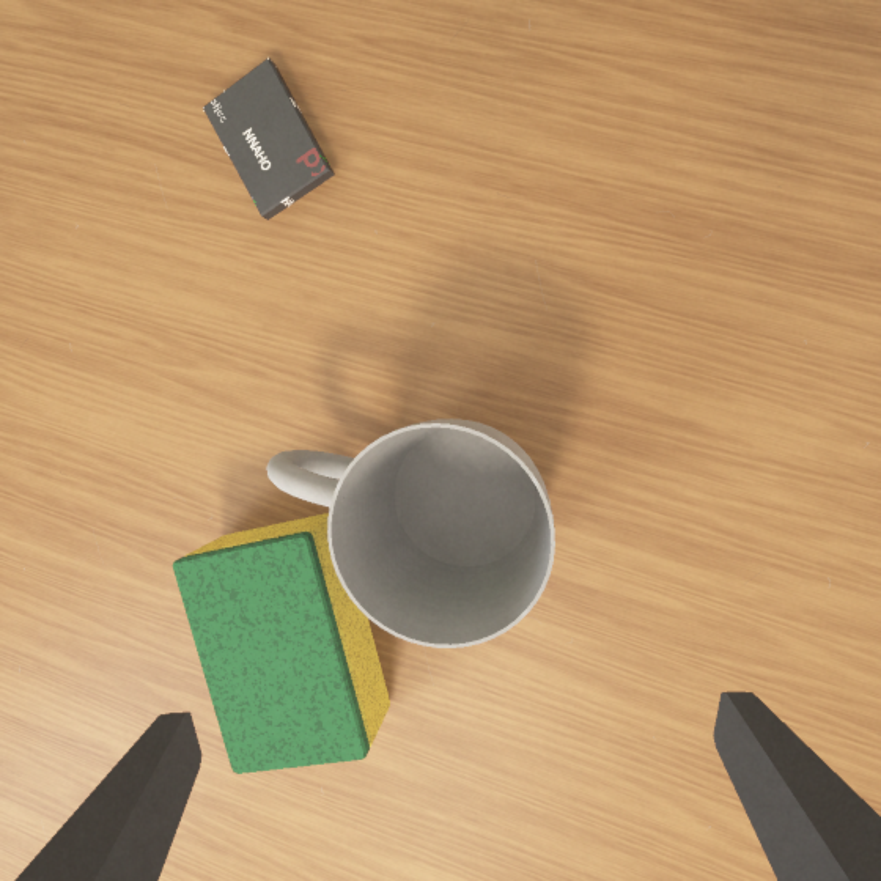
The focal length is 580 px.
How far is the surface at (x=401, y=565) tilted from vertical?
Approximately 8°

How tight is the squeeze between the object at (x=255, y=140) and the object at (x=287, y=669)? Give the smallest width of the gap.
Approximately 13cm

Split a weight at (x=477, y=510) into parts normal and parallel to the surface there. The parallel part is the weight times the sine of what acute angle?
Approximately 0°

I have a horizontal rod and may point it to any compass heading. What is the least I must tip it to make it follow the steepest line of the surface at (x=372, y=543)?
Approximately 84°

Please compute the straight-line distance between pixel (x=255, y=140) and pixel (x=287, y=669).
Approximately 21cm

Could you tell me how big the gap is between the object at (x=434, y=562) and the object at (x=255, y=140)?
Approximately 10cm

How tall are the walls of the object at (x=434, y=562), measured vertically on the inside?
Approximately 6cm

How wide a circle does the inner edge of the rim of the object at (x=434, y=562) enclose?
Approximately 7cm

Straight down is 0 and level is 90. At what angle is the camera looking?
Approximately 13°

